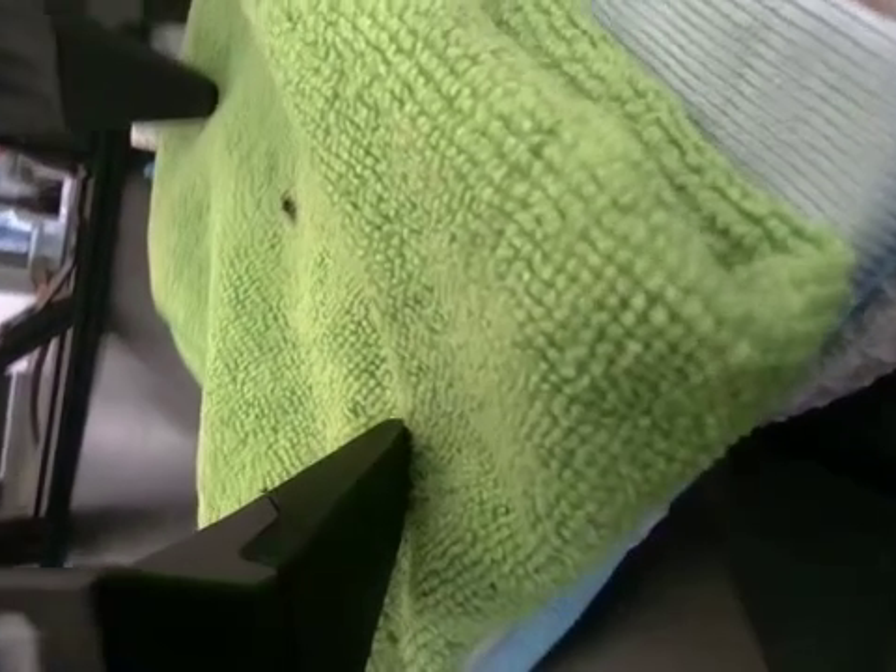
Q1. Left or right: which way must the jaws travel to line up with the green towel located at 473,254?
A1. left

